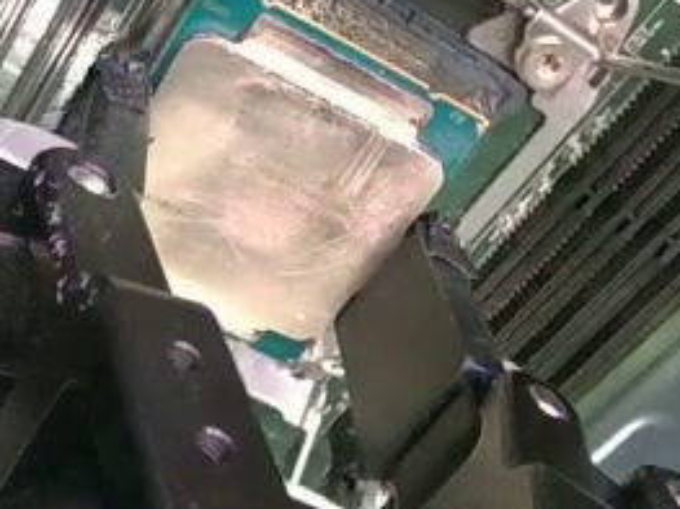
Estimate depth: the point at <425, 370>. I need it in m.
The point at <425, 370> sits about 0.14 meters away.
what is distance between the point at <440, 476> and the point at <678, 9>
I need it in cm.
It comes to 10 centimeters.
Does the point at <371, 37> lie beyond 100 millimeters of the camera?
yep
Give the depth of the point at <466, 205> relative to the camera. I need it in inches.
Around 8 inches.
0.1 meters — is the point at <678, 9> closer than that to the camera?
nope
